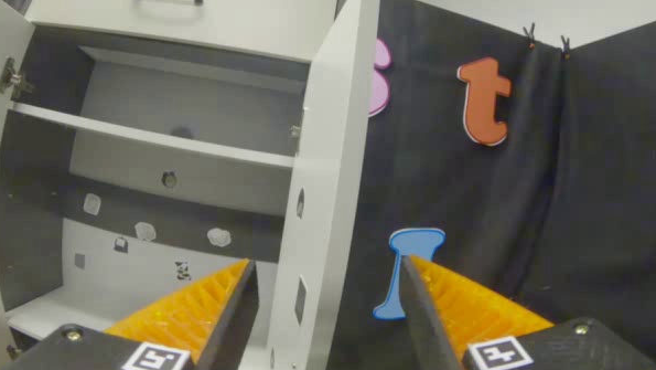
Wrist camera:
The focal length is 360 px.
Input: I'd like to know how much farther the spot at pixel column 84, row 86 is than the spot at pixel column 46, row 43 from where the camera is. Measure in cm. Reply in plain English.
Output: From the camera, the spot at pixel column 84, row 86 is more distant than the spot at pixel column 46, row 43 by 19.4cm.
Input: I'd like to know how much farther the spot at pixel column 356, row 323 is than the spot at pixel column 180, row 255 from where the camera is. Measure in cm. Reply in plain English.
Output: From the camera, the spot at pixel column 356, row 323 is more distant than the spot at pixel column 180, row 255 by 10.8cm.
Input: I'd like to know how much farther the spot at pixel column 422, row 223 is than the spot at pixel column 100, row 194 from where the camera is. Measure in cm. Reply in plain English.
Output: From the camera, the spot at pixel column 422, row 223 is more distant than the spot at pixel column 100, row 194 by 15.6cm.
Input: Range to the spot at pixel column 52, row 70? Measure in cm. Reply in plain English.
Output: From the lens, the spot at pixel column 52, row 70 is about 46.1cm away.
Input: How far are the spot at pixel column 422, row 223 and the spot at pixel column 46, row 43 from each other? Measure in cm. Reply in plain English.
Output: The distance of the spot at pixel column 422, row 223 from the spot at pixel column 46, row 43 is about 87.7cm.
